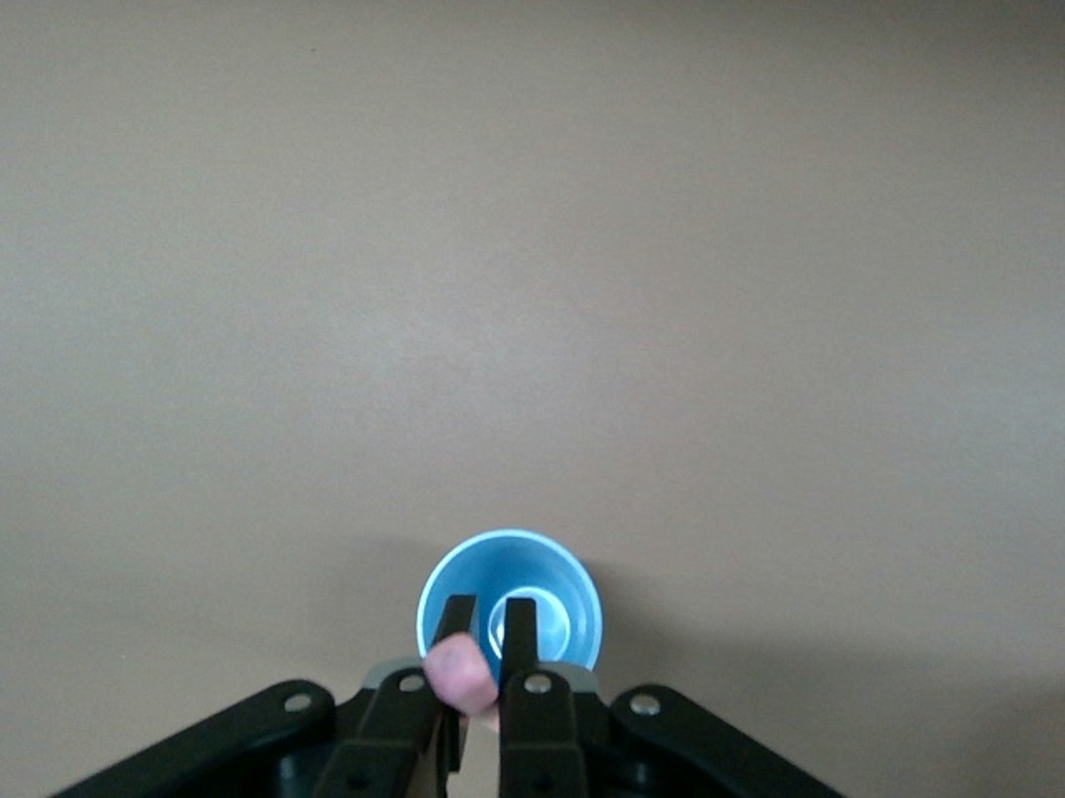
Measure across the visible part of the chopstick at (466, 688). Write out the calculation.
Real size: about 1.7 cm
Edges: (442, 641), (481, 718)
Size in the image = sqrt((481 - 442)^2 + (718 - 641)^2) = 86 px
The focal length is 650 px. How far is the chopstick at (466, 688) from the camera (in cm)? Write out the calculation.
Distance from the camera = focal length * real size / size in the image = 650 * 1.7 / 86 = 12.8 cm
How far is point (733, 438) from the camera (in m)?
0.382
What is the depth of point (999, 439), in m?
0.371
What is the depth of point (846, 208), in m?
0.390
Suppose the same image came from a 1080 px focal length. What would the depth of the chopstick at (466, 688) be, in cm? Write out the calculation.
Distance from the camera = focal length * real size / size in the image = 1080 * 1.7 / 86 = 21.3 cm
